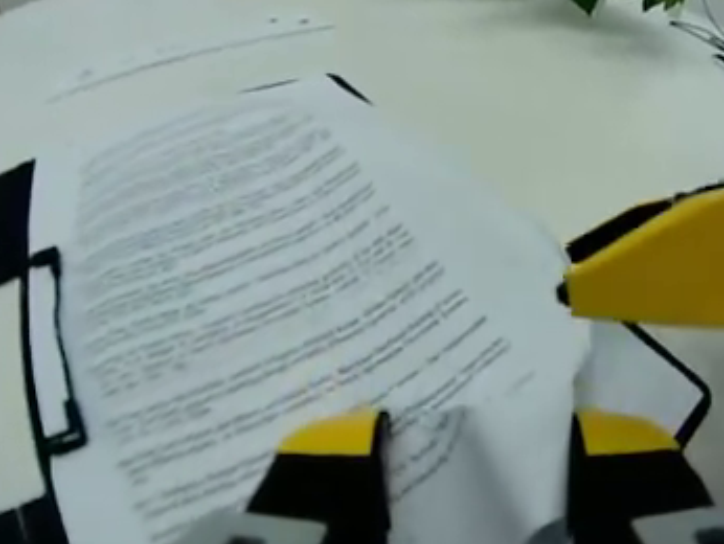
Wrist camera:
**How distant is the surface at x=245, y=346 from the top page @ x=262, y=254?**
Approximately 4.2 centimeters

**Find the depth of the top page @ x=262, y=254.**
Approximately 17.5 centimeters

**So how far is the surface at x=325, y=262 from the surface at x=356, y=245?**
Approximately 1.6 centimeters

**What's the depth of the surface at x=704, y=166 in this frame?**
Approximately 26.5 centimeters

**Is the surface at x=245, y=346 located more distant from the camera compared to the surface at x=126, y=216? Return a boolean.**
False

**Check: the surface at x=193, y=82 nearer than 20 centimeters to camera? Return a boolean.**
False

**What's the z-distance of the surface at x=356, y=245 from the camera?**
Approximately 18.0 centimeters

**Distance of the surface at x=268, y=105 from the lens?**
Approximately 25.8 centimeters

